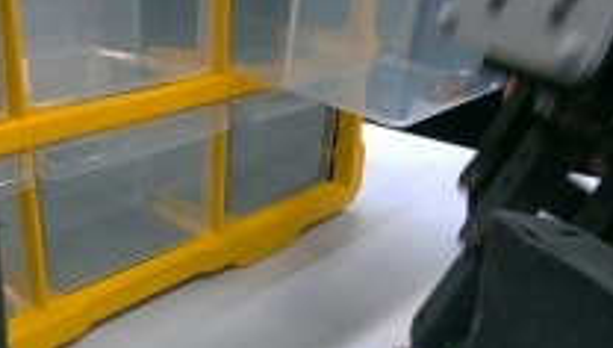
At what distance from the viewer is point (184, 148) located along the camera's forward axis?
33.9 cm

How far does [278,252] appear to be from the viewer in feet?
1.366

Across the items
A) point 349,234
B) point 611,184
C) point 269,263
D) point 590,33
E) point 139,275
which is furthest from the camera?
point 349,234

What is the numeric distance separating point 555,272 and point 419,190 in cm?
45.2

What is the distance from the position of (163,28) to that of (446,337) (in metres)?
0.188

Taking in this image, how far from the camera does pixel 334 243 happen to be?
0.436 m

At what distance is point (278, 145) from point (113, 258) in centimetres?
13.3

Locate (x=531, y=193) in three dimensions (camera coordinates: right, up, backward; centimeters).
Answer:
(8.3, -0.8, -26.1)

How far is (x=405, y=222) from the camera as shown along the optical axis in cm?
47.6

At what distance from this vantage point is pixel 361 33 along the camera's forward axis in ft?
0.951

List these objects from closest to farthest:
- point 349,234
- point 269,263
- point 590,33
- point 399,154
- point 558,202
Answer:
point 590,33, point 558,202, point 269,263, point 349,234, point 399,154

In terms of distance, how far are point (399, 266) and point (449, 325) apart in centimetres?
15.4

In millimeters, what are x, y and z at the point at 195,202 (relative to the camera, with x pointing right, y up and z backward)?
(-63, -16, -359)

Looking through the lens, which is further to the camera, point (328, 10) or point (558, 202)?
point (328, 10)

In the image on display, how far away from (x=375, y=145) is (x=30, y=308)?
0.410 metres

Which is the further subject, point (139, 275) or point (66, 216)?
point (139, 275)

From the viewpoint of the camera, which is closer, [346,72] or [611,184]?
[611,184]

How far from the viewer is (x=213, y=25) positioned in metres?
0.332

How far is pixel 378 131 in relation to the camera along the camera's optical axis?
0.684 meters

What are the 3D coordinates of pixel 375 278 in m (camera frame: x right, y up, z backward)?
(0.040, -0.064, -0.398)

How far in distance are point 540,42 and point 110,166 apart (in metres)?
0.180

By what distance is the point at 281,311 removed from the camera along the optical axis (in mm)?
354

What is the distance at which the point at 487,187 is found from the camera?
272mm
